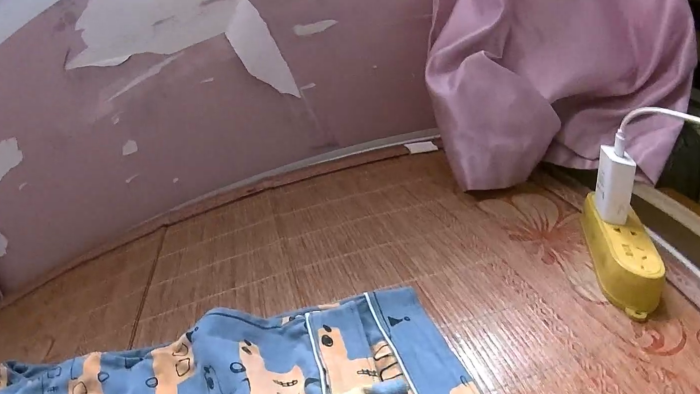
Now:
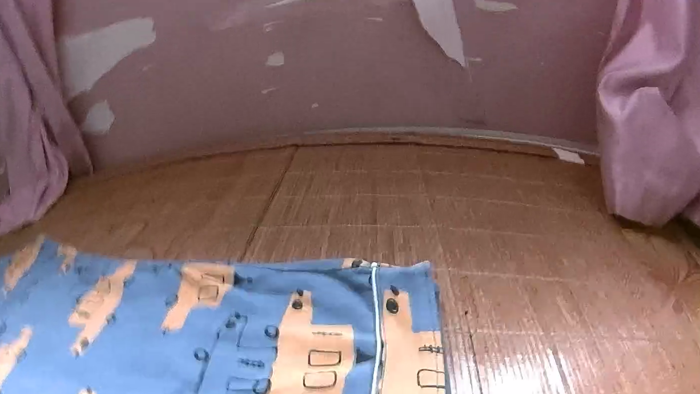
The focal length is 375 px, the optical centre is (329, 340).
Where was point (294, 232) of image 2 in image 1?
[168, 317]
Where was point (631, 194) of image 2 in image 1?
[479, 165]
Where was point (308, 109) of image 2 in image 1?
[170, 185]
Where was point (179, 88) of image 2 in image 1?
[54, 199]
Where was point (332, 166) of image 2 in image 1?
[196, 238]
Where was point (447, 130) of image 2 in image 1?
[301, 163]
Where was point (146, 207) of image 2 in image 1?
[51, 324]
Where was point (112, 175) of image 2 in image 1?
[19, 296]
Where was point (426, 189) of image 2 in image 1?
[279, 234]
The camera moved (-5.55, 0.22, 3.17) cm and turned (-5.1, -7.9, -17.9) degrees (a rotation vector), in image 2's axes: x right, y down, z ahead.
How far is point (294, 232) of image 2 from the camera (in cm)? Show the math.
In image 1: (168, 317)
Lens distortion: too large to triangulate
Estimated depth ≈ 29.9 cm
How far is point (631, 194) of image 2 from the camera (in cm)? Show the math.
In image 1: (479, 165)
Lens distortion: too large to triangulate
Estimated depth ≈ 27.4 cm
